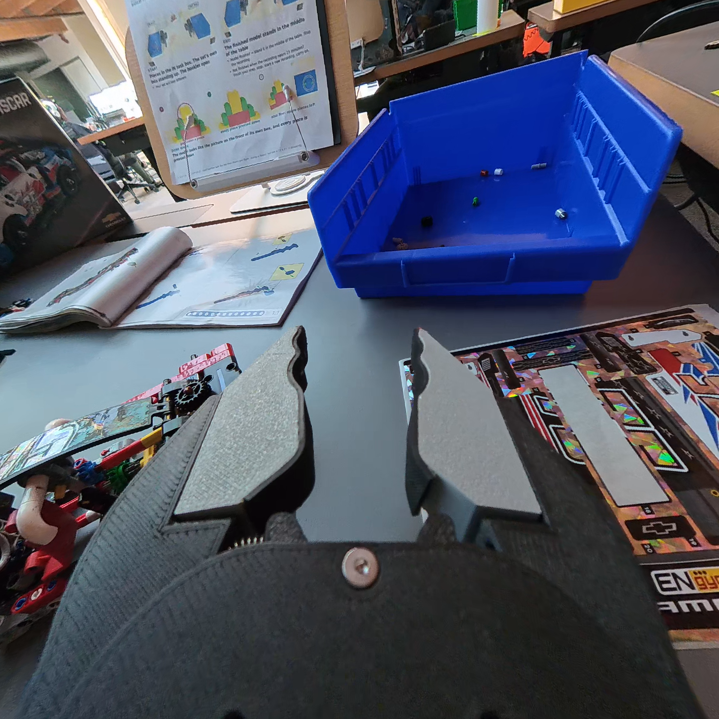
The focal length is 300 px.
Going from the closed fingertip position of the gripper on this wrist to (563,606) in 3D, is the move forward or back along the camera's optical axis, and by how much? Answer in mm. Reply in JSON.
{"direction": "back", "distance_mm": 107}

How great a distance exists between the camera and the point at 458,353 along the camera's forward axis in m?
0.221

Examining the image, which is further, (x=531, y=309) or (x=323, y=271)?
(x=323, y=271)

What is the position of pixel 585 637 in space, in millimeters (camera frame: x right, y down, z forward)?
(32, 39, 43)

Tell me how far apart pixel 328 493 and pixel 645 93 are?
0.508 metres

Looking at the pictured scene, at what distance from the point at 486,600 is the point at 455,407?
0.049 metres

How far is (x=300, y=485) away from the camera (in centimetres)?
7.2

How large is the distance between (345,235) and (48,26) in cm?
863.2

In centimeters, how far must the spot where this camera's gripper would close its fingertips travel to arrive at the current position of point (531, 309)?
15.8

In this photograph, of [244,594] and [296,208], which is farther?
[296,208]

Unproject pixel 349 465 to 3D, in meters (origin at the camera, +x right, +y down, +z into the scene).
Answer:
(-0.006, 0.065, 0.185)

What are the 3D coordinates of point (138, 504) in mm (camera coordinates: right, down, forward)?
(-46, 30, 62)

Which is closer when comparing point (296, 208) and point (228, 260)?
point (228, 260)

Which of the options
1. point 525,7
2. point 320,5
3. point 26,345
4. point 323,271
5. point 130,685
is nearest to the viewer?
point 130,685

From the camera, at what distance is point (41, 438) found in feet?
0.537

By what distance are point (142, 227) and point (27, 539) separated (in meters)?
0.731

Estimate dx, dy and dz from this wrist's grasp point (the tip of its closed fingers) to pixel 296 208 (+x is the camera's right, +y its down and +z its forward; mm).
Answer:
(-107, -243, 360)

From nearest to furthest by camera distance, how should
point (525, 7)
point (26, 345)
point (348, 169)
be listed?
point (348, 169), point (26, 345), point (525, 7)

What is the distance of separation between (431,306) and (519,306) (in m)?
0.068

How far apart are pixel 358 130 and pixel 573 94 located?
0.253m

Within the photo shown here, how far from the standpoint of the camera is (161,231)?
1.529 ft

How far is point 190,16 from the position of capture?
0.415 metres

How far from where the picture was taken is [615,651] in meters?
0.042

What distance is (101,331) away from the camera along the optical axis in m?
0.382

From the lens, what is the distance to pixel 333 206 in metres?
0.255

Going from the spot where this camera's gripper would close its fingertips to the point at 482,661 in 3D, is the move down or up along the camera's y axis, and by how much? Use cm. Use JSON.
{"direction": "down", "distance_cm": 5.4}

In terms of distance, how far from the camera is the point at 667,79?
291mm
